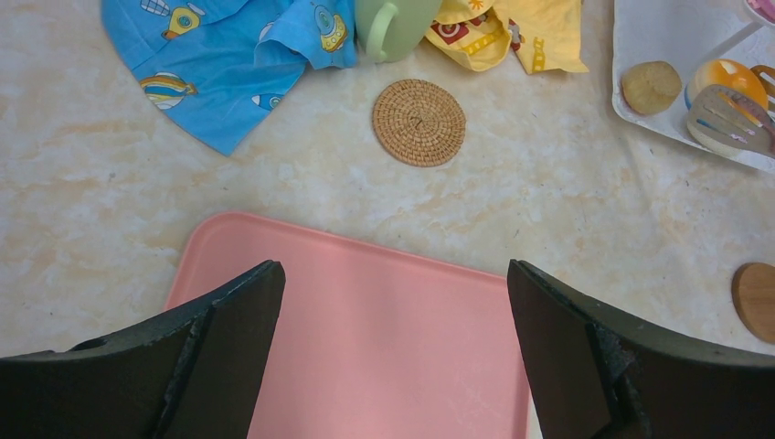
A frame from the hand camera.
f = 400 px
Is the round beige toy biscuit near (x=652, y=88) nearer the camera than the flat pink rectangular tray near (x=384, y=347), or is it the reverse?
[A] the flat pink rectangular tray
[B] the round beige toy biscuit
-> [A] the flat pink rectangular tray
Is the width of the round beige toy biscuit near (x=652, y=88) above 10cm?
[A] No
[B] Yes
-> [A] No
